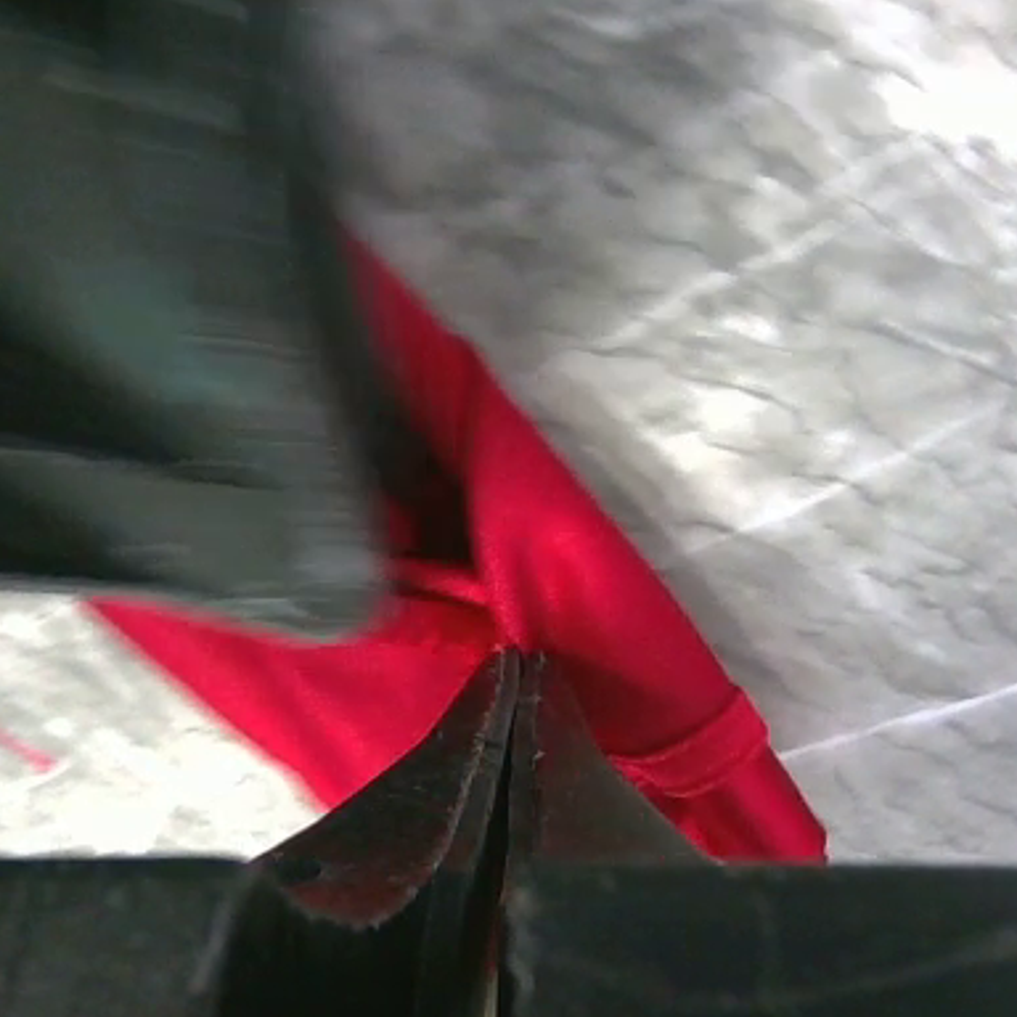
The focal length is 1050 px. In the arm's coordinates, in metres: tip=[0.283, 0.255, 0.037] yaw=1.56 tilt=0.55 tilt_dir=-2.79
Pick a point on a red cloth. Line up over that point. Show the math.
Red cloth: pixel (541, 573)
Spot straight below the gripper: (556, 617)
Gap right in the image: about 0.002 m
Gap up in the image: about 0.014 m
Image right, in the arm's axes = (cos(yaw), sin(yaw)) = (cos(1.56), sin(1.56)) = (0.011, 1.000)
Image up, in the arm's axes = (-sin(yaw), cos(yaw)) = (-1.000, 0.011)
Move = gap right * image right + gap up * image up = 0.002 * (0.011, 1.000) + 0.014 * (-1.000, 0.011) = (-0.014, 0.002) m
New position = tip + move = (0.283, 0.255) + (-0.014, 0.002) = (0.269, 0.257) m
Length of the move = sqrt((-0.014)^2 + 0.002^2) = 0.014 m
Lined up already (within 0.02 m)? 0.014 < 0.02, so yes
